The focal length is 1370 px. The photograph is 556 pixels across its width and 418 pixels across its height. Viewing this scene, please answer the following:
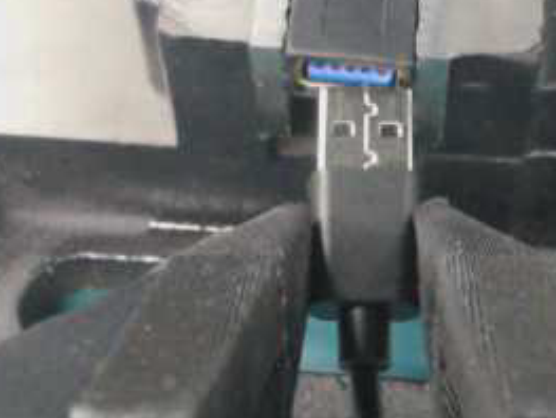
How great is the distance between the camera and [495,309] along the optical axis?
4.46 inches

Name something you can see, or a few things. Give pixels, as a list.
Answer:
- USB cable (368,191)

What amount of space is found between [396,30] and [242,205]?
0.051 meters

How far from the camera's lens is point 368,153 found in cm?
16.9

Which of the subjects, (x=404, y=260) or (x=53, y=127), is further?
(x=53, y=127)

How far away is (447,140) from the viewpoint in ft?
0.688

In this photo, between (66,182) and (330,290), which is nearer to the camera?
(330,290)

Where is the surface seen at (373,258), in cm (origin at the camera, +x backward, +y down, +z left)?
(-16.7, 0.6, -1.2)

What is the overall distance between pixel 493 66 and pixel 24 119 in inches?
3.03

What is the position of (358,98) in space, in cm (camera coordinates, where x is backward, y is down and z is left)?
(-17.0, -1.4, -1.0)

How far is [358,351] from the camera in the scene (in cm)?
16.8

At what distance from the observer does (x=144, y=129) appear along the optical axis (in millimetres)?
222

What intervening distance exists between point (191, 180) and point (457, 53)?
5.5cm

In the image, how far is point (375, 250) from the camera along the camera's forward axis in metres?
0.167

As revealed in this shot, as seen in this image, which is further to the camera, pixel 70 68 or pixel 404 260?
pixel 70 68

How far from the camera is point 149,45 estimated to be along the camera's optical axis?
0.217 metres

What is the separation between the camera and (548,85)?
0.655 feet
